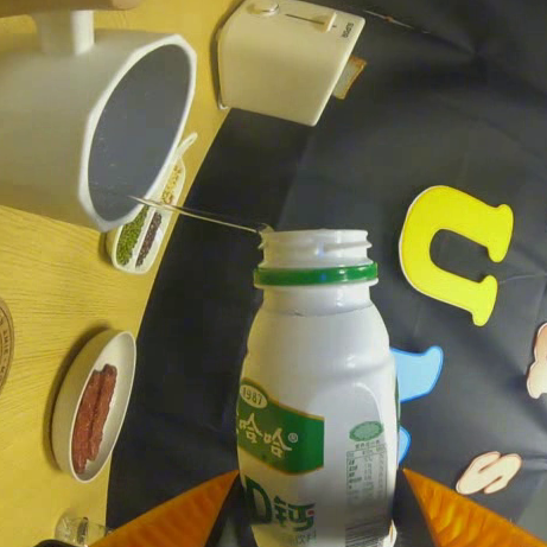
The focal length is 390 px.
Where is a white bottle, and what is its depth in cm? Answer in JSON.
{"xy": [319, 366], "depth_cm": 10.2}
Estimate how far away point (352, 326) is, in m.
0.106
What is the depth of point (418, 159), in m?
0.876
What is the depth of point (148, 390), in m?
0.760
